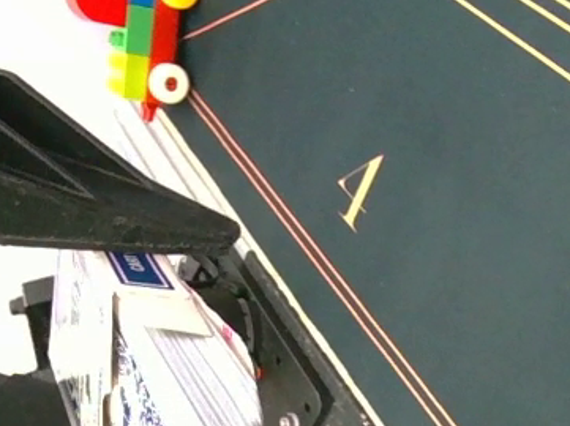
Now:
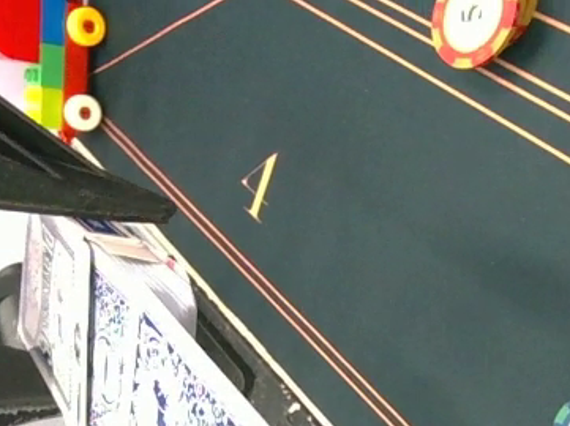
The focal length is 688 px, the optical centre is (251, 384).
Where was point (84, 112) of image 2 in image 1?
[170, 83]
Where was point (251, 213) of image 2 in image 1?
[346, 220]
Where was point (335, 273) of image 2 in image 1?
[438, 304]
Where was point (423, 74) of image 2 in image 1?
out of view
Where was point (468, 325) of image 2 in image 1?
out of view
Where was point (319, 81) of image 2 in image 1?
[444, 76]
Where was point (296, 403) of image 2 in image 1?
out of view
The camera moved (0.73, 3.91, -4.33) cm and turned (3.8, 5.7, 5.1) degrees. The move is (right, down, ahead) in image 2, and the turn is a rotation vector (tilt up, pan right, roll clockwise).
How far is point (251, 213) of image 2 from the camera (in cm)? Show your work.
Match in image 1: (346, 220)
Lens distortion: small
Corrected for the turn = (346, 220) rotated by (-3.8, -5.7, -5.1) degrees = (264, 264)
Shift in y = 264 - 213 = 51 px
Pixels from centre = 264 - 384 = -120 px
Depth = (focal length * move down - pixels from centre * move ahead) / shift = (688 * 3.91 - (-120) * (-4.33)) / 51 = (2690.08 - 519.6) / 51 = 2170.48 / 51 = 42.6 cm
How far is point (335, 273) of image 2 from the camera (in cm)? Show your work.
Match in image 1: (438, 304)
Lens distortion: small
Corrected for the turn = (438, 304) rotated by (-3.8, -5.7, -5.1) degrees = (360, 338)
Shift in y = 338 - 273 = 65 px
Pixels from centre = 338 - 384 = -46 px
Depth = (focal length * move down - pixels from centre * move ahead) / shift = (688 * 3.91 - (-46) * (-4.33)) / 65 = (2690.08 - 199.18) / 65 = 2490.9 / 65 = 38.3 cm
